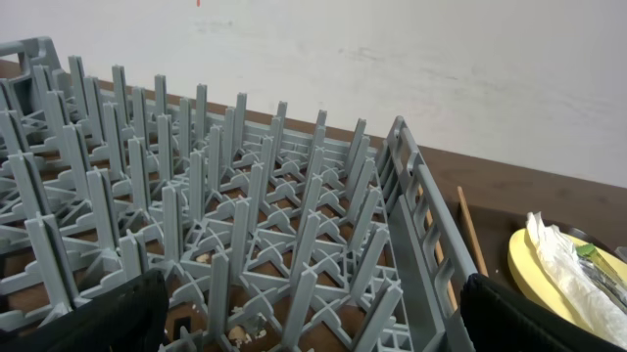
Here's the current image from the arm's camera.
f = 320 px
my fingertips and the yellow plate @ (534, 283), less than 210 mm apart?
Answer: no
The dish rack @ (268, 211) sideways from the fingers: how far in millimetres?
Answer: About 51 mm left.
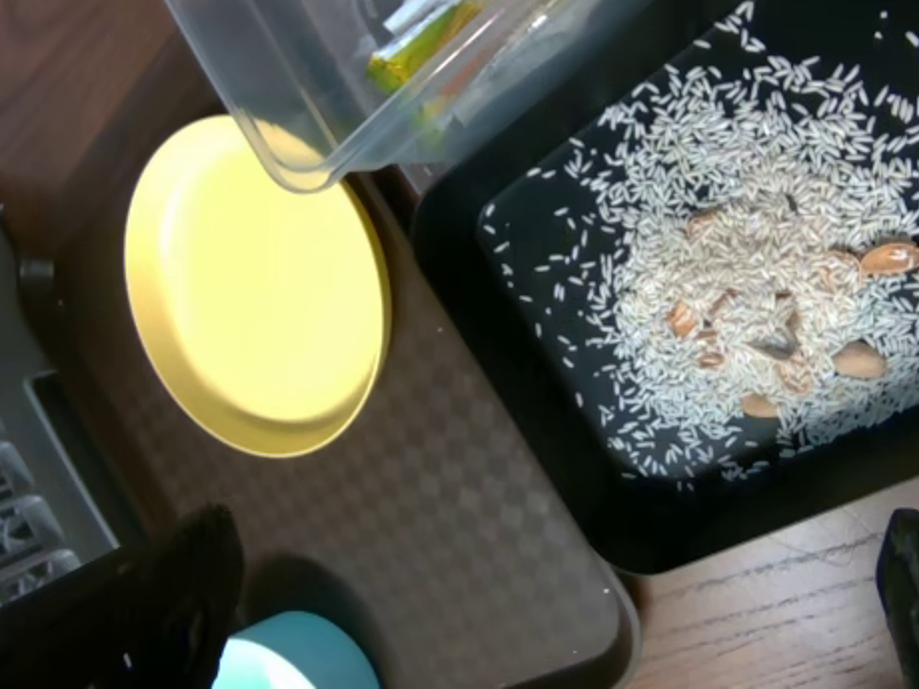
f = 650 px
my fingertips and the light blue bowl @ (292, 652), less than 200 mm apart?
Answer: no
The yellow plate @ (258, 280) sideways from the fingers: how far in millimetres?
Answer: About 167 mm left.
